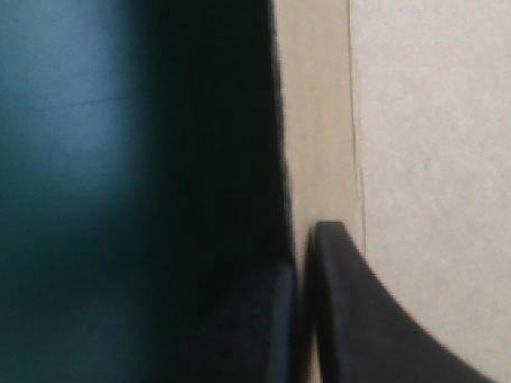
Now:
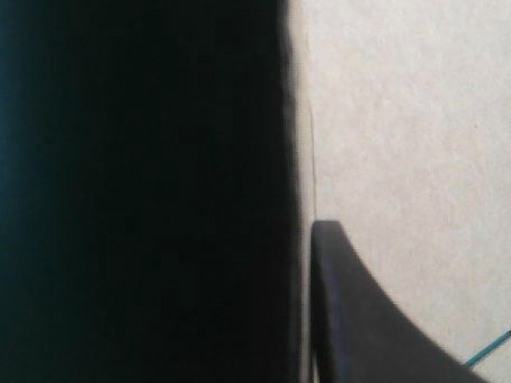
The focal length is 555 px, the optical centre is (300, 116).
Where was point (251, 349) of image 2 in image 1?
on the gripper
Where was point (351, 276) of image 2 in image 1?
on the gripper
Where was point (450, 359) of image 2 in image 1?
on the gripper
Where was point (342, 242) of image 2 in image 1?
on the gripper
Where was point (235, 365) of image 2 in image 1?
on the gripper
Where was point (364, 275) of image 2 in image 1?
on the gripper
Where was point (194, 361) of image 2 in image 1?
on the gripper
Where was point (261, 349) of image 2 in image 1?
on the gripper
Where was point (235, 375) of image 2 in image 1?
on the gripper
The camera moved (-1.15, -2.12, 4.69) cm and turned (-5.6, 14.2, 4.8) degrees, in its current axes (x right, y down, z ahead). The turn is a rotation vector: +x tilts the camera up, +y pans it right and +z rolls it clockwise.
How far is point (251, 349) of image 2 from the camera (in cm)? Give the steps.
Same point in image 1: it moves with the camera, so can't triangulate
Depth by eye ~ 7.2 cm
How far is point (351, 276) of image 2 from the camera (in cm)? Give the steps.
Same point in image 1: it moves with the camera, so can't triangulate
Depth by eye ~ 9.2 cm
